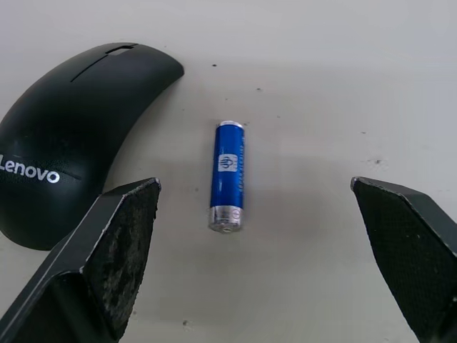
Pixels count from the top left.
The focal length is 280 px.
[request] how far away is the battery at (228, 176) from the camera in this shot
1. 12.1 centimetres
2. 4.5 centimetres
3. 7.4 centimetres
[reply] 1. 12.1 centimetres
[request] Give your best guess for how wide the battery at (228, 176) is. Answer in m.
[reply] 0.014 metres.
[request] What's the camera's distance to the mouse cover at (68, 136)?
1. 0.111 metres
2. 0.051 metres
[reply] 1. 0.111 metres
